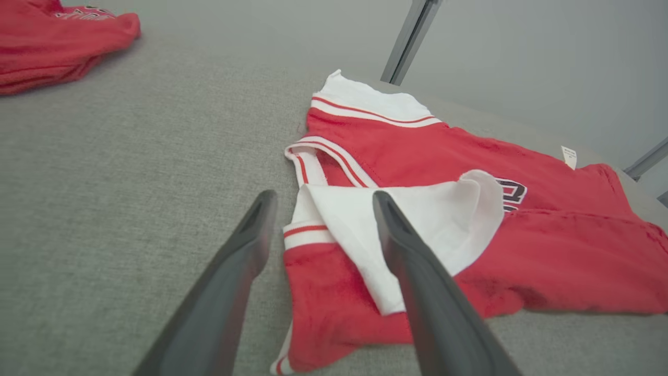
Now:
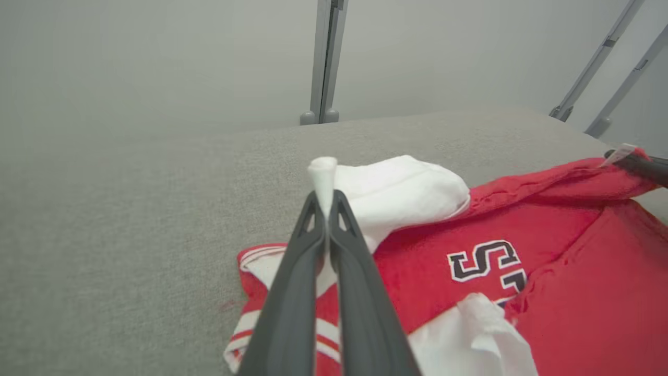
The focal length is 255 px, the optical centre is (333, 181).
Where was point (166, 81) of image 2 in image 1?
[275, 21]
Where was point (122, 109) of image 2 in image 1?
[235, 34]
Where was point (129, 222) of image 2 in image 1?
[243, 71]
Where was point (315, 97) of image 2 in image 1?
[387, 74]
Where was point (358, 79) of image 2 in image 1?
[430, 70]
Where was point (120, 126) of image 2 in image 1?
[228, 47]
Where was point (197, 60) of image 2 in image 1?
[304, 11]
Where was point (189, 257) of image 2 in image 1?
[277, 98]
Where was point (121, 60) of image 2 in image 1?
out of view
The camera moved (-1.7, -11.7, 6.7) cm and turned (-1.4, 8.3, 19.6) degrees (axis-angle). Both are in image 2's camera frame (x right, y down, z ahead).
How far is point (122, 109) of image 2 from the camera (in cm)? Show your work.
Match in image 1: (235, 34)
Lens distortion: too large to triangulate
Depth: about 48.7 cm
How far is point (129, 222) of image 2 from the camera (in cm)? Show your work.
Match in image 1: (243, 71)
Lens distortion: small
Corrected for the turn = (243, 71) rotated by (1.4, -8.3, -19.6) degrees = (162, 101)
Parallax in y = 101 - 222 = -121 px
Pixels from centre = 101 - 181 = -80 px
Depth = (focal length * move down - pixels from centre * move ahead) / parallax = (255 * (-11.7) - (-80) * 6.7) / (-121) = (-2983.5 - (-536)) / (-121) = -2447.5 / (-121) = 20.2 cm
